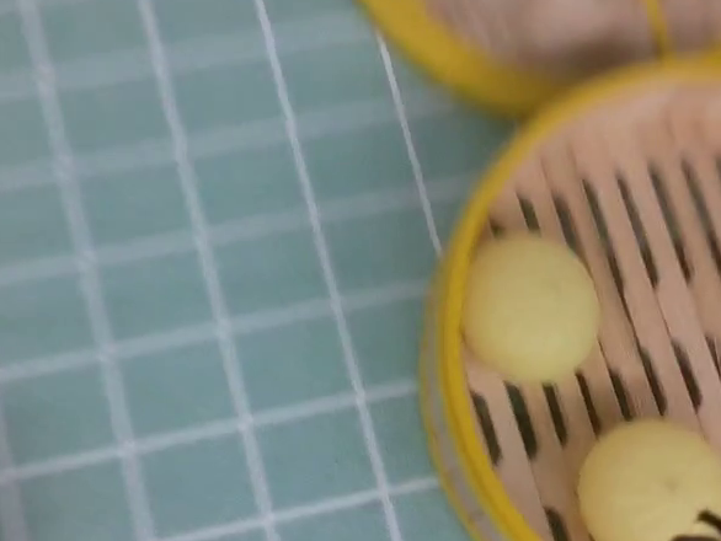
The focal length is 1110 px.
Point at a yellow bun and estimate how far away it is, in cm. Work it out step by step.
Pixel: (655, 476)
Endpoints: (589, 533), (712, 450)
Size in pixels = √((712 - 589)² + (533 - 450)²) = 148 px
Physical size ≈ 5.6 cm
Distance from the camera = focal length × physical size / size in pixels = 1110 × 5.6 / 148 = 42.0 cm
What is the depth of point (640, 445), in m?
0.40
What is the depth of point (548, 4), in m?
0.48
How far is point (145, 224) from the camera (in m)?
0.47
